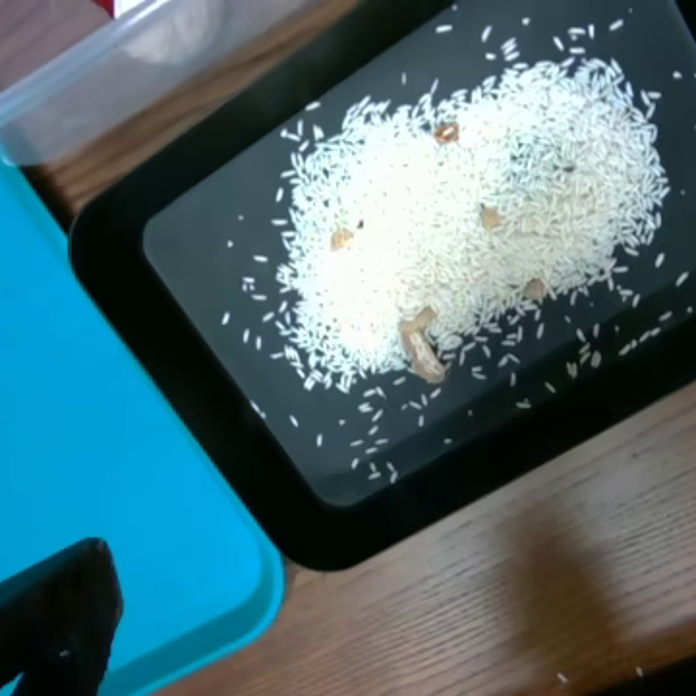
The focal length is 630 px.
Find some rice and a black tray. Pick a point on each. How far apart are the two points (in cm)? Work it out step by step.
Rice: pixel (550, 161), depth ≈ 26.8 cm
Black tray: pixel (159, 273), depth ≈ 29.1 cm
Difference across the image ≈ 18.2 cm
Depth difference = 29.1 − 26.8 = 2.3 cm
Total distance = √(difference across the image² + depth difference²) = √(18.2² + 2.3²) = 18.3 cm
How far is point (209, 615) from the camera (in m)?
0.335
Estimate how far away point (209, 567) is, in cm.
32.7
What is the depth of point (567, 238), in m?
0.275
